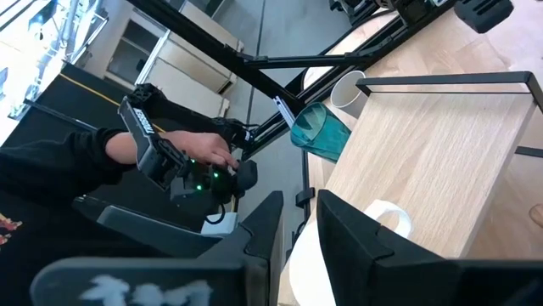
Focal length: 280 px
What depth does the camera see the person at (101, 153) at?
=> 51.2 centimeters
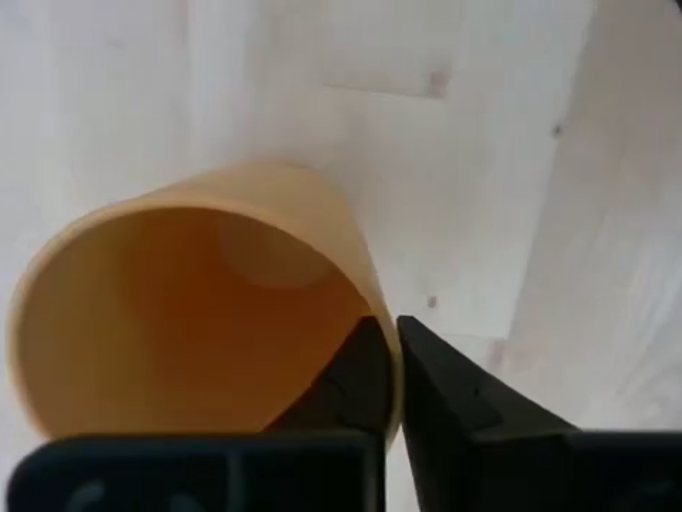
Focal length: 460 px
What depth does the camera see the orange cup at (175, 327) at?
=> 14.4 centimeters
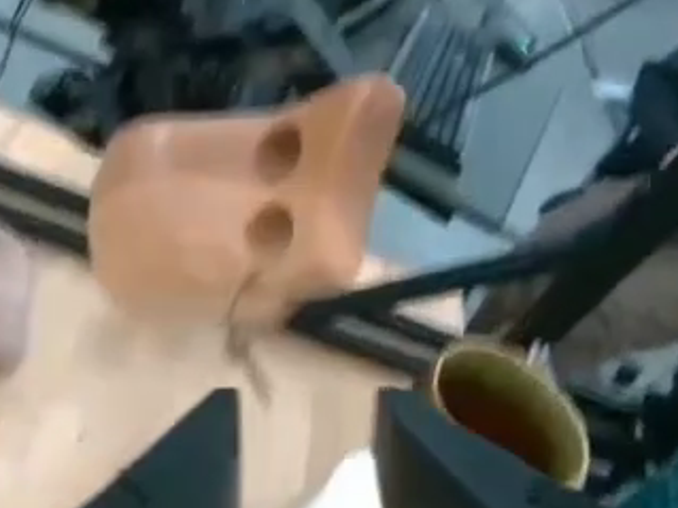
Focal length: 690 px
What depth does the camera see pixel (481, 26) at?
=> 133.5 centimeters
